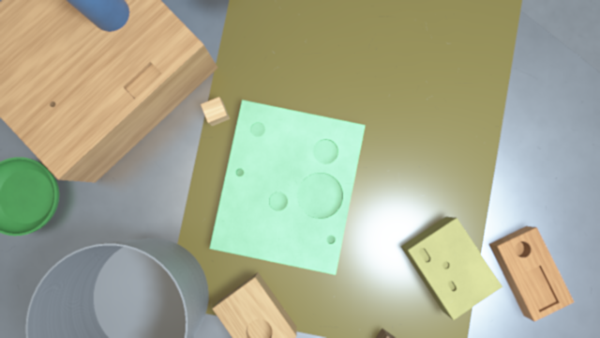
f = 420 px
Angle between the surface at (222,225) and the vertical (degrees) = 90
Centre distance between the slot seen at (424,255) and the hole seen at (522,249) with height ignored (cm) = 10.2
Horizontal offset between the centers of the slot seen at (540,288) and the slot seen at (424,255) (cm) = 12.3
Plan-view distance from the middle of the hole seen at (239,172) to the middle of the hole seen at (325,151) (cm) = 9.1
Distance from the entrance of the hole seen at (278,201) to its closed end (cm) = 0.7
